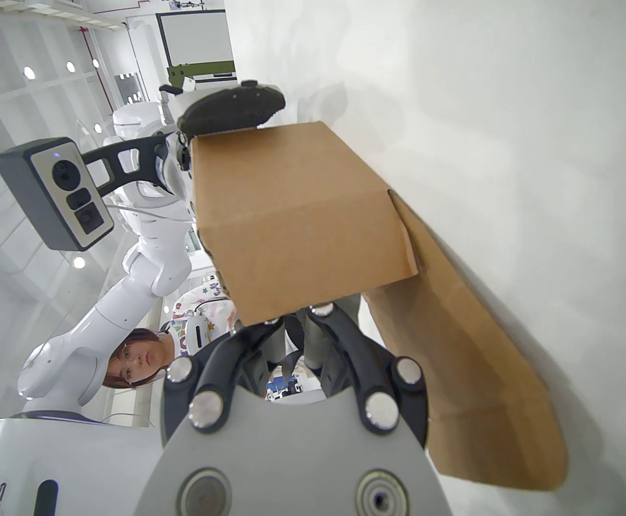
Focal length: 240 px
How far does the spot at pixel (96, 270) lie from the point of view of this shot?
412.8 centimetres.
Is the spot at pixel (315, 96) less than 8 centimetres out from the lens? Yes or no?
No.
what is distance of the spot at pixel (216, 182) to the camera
10.0 centimetres.
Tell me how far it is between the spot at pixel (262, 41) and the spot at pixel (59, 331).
515.2 centimetres.
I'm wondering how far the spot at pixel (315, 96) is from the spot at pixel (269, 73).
12.6 centimetres.
